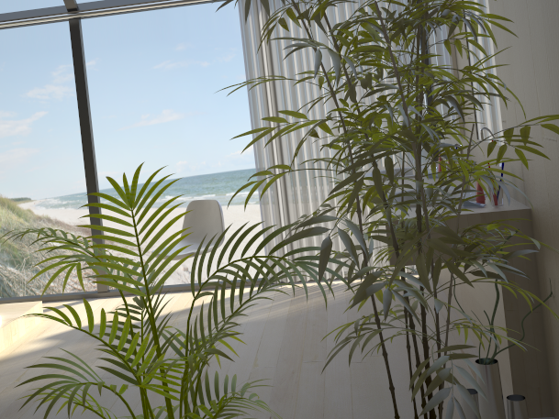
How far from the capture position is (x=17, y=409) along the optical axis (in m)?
3.77

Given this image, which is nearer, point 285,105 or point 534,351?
point 534,351

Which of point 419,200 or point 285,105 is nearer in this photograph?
point 419,200

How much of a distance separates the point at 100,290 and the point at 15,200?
10009 mm

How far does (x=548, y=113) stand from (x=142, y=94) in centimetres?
1378

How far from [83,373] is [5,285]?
1183 cm

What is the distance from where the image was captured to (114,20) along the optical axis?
15.6 metres

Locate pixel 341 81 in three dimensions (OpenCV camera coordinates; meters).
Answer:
(0.43, -0.87, 5.52)

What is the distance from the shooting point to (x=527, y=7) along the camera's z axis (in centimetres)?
274

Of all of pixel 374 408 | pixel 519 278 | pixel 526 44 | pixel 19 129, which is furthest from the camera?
pixel 19 129

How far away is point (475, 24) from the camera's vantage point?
6.75 feet

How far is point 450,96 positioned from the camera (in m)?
1.93

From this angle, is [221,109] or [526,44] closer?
[526,44]

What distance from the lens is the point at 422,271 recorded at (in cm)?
171

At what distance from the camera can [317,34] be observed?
551 centimetres

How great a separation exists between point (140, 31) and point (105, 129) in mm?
2075

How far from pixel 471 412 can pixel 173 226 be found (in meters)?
13.4

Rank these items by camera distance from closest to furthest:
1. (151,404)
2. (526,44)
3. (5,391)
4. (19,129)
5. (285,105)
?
1. (526,44)
2. (151,404)
3. (5,391)
4. (285,105)
5. (19,129)

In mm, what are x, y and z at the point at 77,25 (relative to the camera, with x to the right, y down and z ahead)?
(-1469, -1335, 5725)

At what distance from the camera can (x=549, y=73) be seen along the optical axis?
2.58 meters

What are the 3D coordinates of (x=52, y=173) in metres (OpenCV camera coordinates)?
(-4.39, -0.68, 15.50)

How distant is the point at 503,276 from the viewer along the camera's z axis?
74.0 inches

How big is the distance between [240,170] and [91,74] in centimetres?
350
